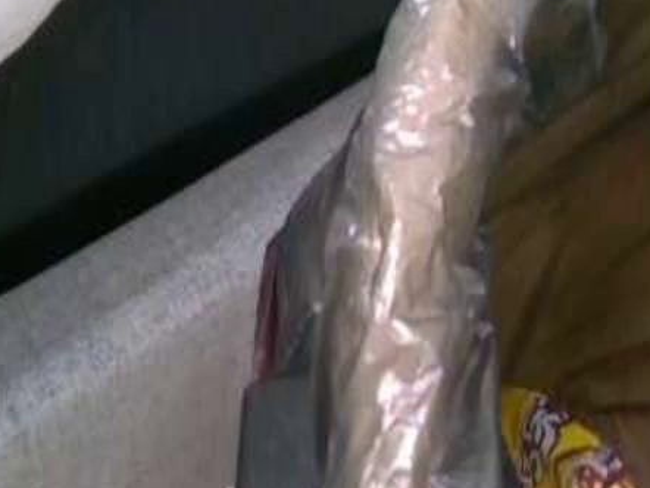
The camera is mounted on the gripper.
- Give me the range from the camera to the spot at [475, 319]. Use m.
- 0.100 metres.
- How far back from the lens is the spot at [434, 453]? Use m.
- 0.094 metres.
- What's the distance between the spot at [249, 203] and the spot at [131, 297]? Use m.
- 0.062 metres.
